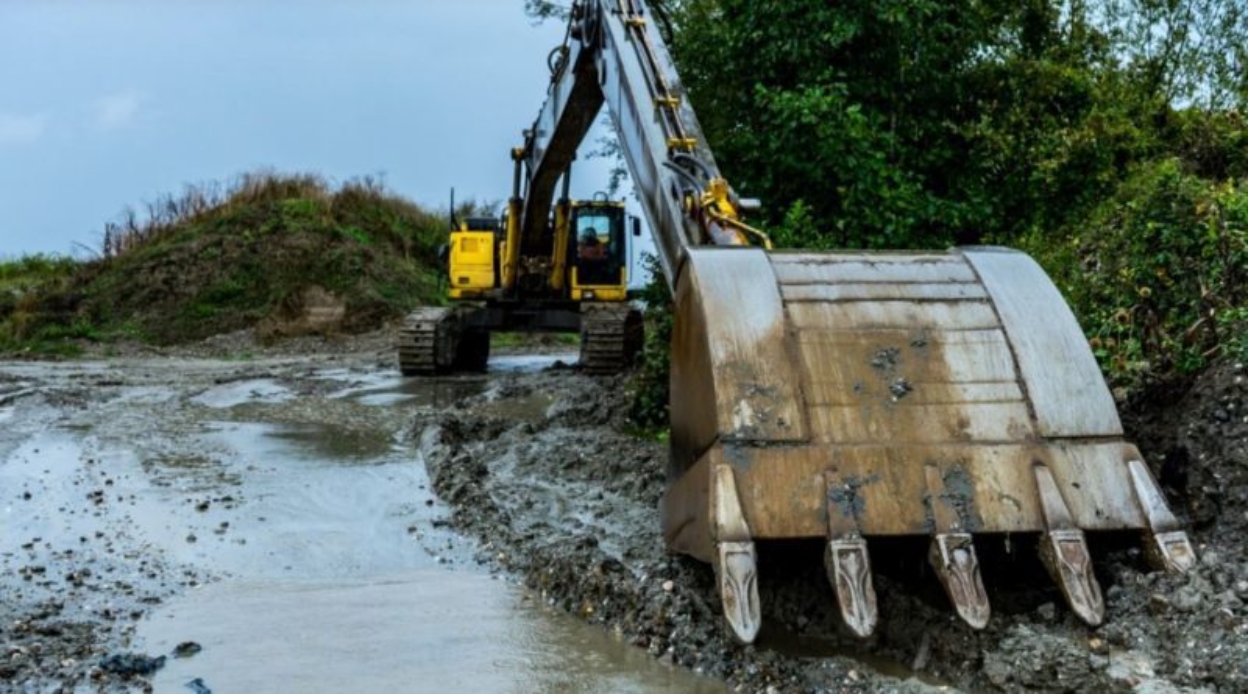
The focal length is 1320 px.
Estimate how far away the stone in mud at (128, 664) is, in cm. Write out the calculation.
Opposite edges: (98, 665), (164, 665)
Physical size ~ 20.6 cm
Size in pixels = 164 - 98 = 66 px
Distance = focal length * physical size / size in pixels = 1320 * 20.6 / 66 = 412.0 cm
